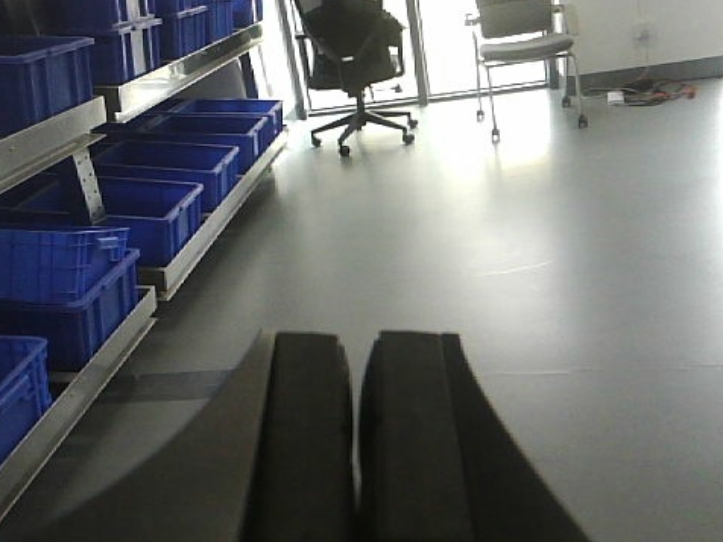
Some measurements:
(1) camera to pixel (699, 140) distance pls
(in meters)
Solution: 3.239
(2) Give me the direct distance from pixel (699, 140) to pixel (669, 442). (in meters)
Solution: 2.106
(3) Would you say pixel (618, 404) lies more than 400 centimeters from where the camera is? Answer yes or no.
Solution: no
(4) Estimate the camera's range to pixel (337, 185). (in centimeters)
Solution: 339.9
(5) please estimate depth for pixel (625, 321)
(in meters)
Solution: 1.958
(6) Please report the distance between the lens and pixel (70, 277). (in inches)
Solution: 63.8
